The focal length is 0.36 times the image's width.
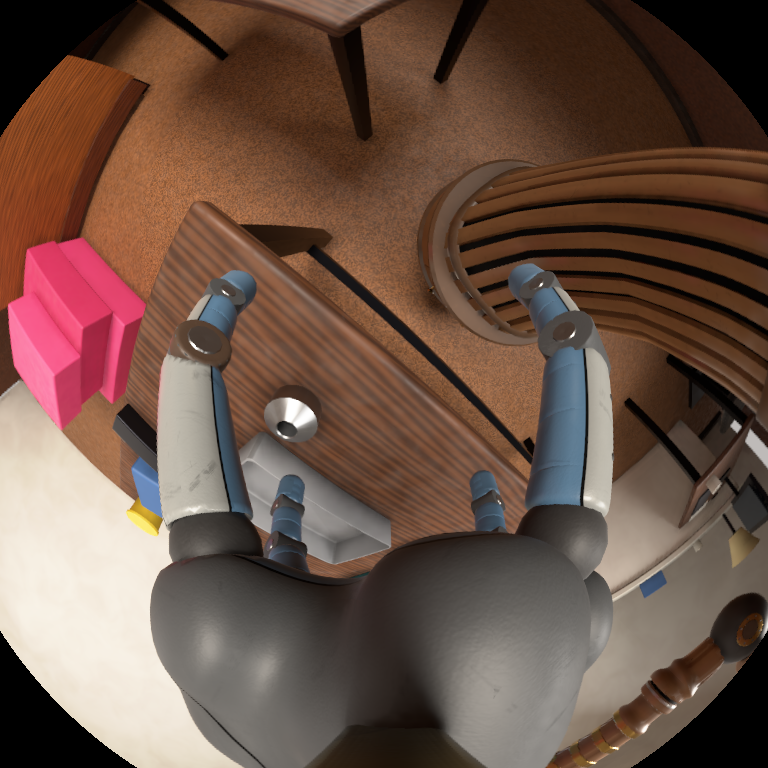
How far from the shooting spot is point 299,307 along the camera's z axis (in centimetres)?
28.2

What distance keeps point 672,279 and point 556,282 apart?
35.0cm

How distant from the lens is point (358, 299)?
1021 millimetres

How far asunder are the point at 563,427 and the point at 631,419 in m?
2.159

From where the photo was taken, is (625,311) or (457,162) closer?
(625,311)

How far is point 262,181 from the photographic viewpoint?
764 mm

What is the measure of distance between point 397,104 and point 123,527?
387.2cm

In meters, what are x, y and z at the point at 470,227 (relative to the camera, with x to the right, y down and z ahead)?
(0.210, -0.380, 0.572)

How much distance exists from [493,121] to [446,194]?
1.775 feet

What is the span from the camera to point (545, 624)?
0.019 m

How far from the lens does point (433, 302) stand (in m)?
1.027

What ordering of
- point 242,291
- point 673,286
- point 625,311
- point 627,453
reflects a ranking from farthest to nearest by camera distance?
point 627,453
point 625,311
point 673,286
point 242,291

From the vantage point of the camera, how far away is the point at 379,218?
86.4 centimetres

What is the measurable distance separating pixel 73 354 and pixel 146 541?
8.065 feet

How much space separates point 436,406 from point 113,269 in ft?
5.551

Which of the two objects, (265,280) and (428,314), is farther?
(428,314)

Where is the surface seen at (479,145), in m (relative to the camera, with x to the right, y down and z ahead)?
(0.351, -0.876, 0.699)

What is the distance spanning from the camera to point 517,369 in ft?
3.862

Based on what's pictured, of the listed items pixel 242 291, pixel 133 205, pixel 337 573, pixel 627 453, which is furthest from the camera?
pixel 627 453

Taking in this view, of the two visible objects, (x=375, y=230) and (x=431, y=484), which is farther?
(x=375, y=230)

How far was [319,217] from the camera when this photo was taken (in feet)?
2.807

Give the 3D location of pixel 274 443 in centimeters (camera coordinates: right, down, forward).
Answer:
(-15.7, 8.5, 36.8)

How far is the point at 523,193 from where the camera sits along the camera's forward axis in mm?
419
